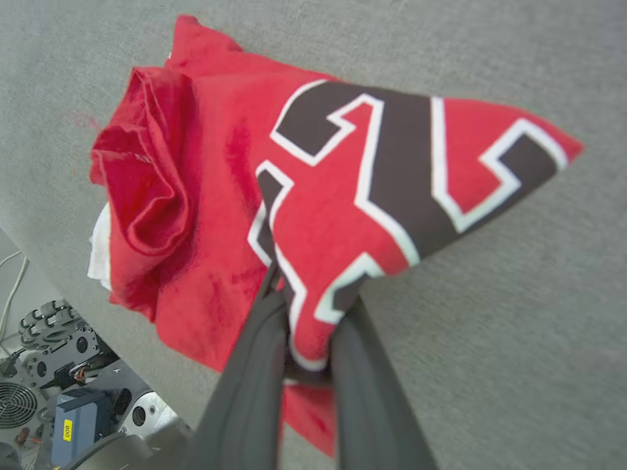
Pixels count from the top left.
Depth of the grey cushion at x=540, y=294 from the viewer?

Roughly 14.3 cm

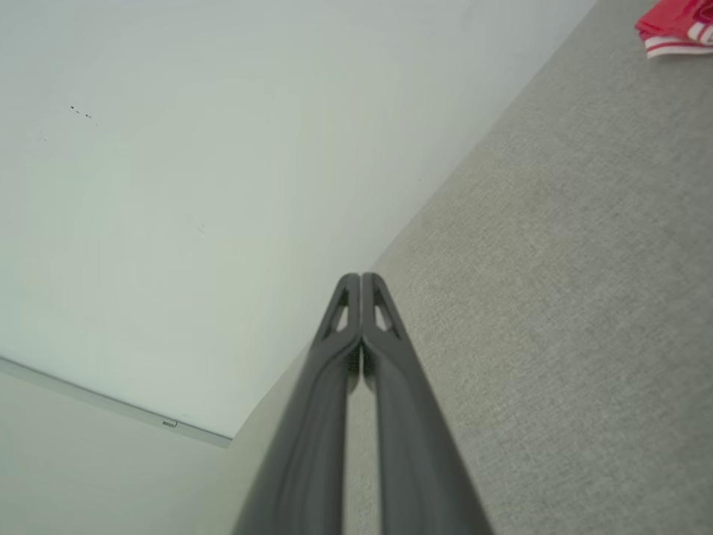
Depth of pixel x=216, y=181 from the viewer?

Roughly 66.9 cm

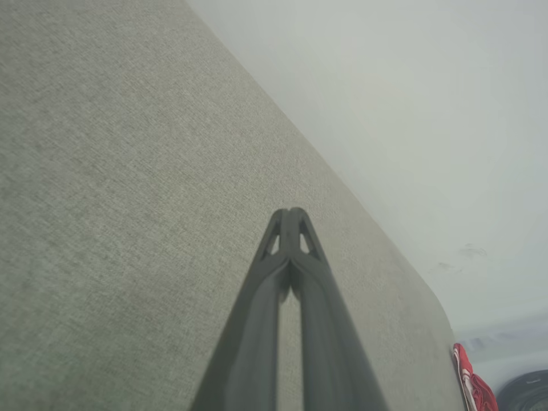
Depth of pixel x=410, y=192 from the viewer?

Roughly 71.4 cm

